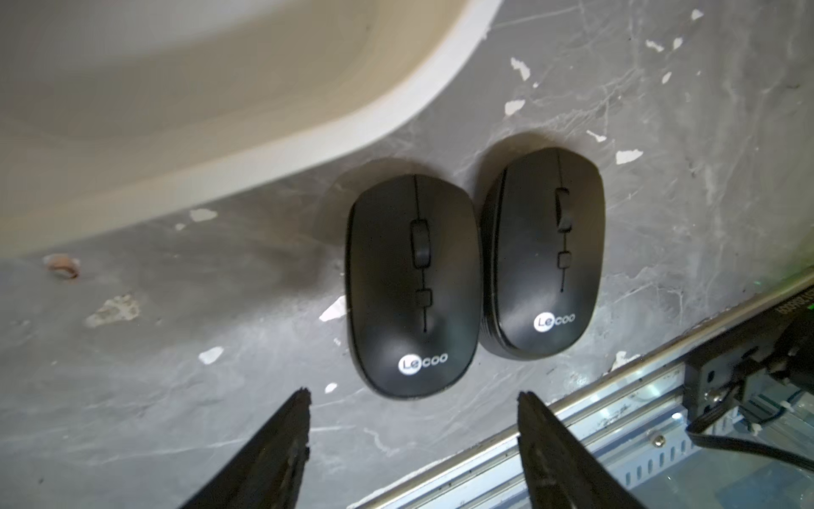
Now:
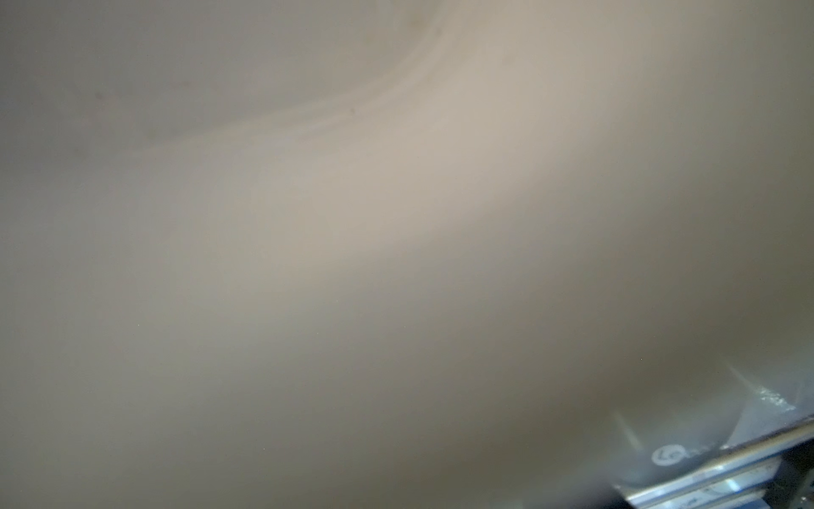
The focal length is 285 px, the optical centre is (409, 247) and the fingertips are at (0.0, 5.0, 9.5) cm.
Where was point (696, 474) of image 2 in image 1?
[619, 380]
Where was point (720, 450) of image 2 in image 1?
[634, 359]
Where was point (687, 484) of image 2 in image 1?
[614, 390]
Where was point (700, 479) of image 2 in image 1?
[624, 385]
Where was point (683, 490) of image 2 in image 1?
[612, 396]
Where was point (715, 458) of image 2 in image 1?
[632, 366]
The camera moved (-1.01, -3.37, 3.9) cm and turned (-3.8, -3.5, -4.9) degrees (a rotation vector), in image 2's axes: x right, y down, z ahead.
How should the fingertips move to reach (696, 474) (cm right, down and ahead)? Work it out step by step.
Same point in image 1: (619, 380)
Lens distortion: small
Without the rotation = (619, 380) rotated by (3.8, 3.5, 4.9) degrees = (628, 381)
Disparity in y = 381 - 474 = -93 px
Pixels from centre = 381 - 247 = 134 px
Depth = (focal length * move down - pixels from centre * move ahead) / disparity = (285 * (-3.37) - 134 * 3.9) / (-93) = (-960.45 - 522.6) / (-93) = -1483.05 / (-93) = 15.9 cm
Right of the camera ~ 16.1 cm
Down from the camera ~ 11.9 cm
Offset = (right, down, depth) - fingertips = (16.1, 11.9, 15.9) - (0.0, 5.0, 9.5) = (16.1, 6.9, 6.4) cm
If I closed now, would that point be between the fingertips? no
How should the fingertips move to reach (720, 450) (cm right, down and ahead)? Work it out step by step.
Same point in image 1: (634, 359)
Lens distortion: small
Without the rotation = (634, 359) rotated by (3.8, 3.5, 4.9) degrees = (647, 363)
Disparity in y = 363 - 450 = -87 px
Pixels from centre = 363 - 247 = 116 px
Depth = (focal length * move down - pixels from centre * move ahead) / disparity = (285 * (-3.37) - 116 * 3.9) / (-87) = (-960.45 - 452.4) / (-87) = -1412.85 / (-87) = 16.2 cm
Right of the camera ~ 17.7 cm
Down from the camera ~ 10.9 cm
Offset = (right, down, depth) - fingertips = (17.7, 10.9, 16.2) - (0.0, 5.0, 9.5) = (17.7, 5.9, 6.7) cm
If I closed now, would that point be between the fingertips? no
